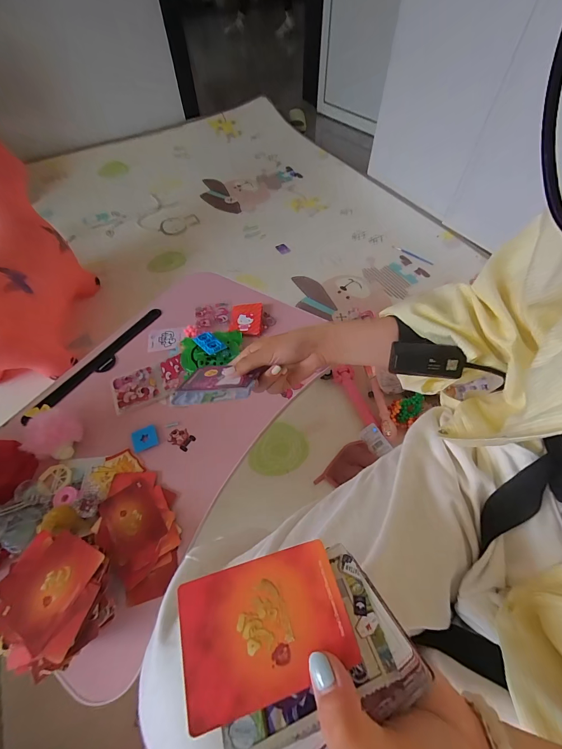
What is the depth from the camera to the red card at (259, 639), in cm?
16.4
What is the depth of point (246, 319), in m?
0.589
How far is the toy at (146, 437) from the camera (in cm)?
46.8
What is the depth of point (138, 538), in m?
0.383
